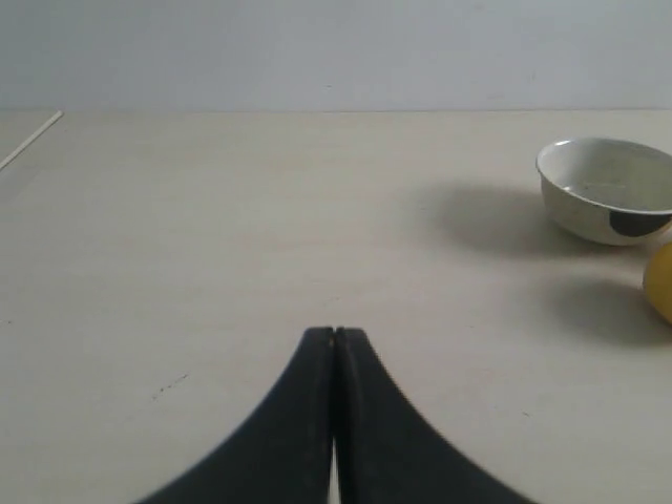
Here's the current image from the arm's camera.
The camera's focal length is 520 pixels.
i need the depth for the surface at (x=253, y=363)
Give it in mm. 330 millimeters
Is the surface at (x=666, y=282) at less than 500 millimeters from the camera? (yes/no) Yes
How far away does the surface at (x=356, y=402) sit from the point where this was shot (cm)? 8.4 centimeters
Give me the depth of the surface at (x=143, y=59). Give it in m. 0.631 meters
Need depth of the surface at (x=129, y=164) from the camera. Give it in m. 0.551 meters
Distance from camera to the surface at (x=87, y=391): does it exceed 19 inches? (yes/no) No
